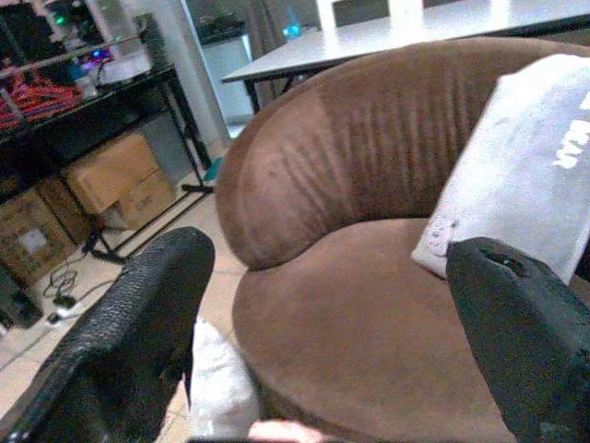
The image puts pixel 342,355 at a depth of 63.4 cm.
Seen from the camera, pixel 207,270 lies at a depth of 9.3 cm.
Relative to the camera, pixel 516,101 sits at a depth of 61.2 cm.
